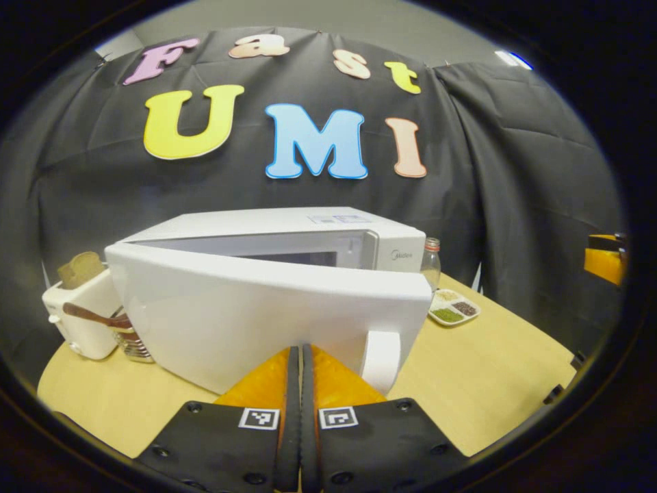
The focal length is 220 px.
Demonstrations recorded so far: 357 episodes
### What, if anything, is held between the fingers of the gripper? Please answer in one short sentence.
The gripper is not holding anything between its fingers.

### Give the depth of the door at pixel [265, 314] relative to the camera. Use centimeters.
14.5 centimetres

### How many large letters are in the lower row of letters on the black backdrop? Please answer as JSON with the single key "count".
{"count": 3}

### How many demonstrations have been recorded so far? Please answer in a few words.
357 episodes

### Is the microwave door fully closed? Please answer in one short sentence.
No, the microwave door is not fully closed.

